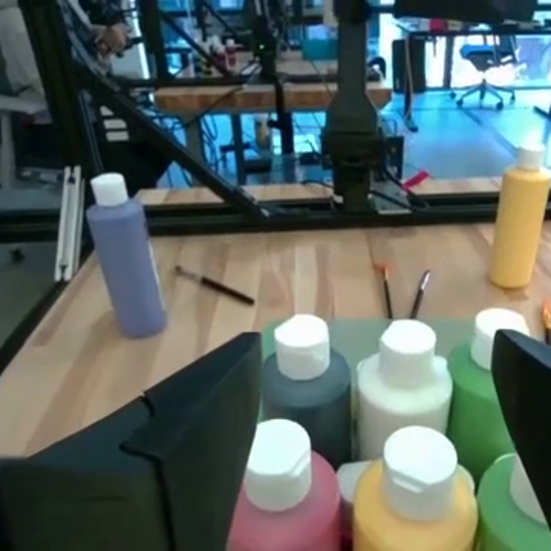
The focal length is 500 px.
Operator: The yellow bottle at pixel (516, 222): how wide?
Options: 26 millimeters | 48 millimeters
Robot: 48 millimeters
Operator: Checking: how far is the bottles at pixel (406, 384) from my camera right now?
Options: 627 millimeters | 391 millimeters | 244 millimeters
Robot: 244 millimeters
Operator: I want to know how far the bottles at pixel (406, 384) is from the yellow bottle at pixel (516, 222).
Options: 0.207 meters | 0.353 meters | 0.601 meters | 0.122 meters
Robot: 0.353 meters
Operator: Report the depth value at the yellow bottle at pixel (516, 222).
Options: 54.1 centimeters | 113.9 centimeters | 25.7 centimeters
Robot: 54.1 centimeters
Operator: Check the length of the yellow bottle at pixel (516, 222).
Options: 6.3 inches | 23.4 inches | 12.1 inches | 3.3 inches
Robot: 6.3 inches
